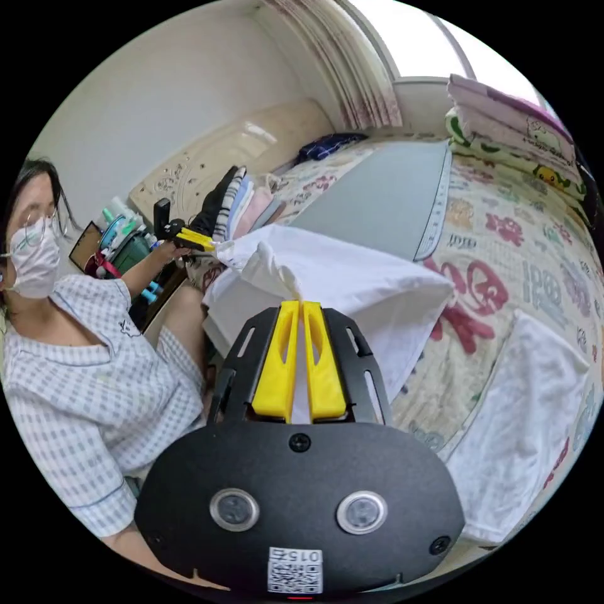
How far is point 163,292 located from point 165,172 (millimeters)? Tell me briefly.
The actual distance between point 163,292 and point 165,172 is close to 1174mm.
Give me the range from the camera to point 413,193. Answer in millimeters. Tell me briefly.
Point 413,193 sits 570mm from the camera.
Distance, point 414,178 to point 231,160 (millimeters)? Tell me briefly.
Between point 414,178 and point 231,160, the distance is 1669mm.
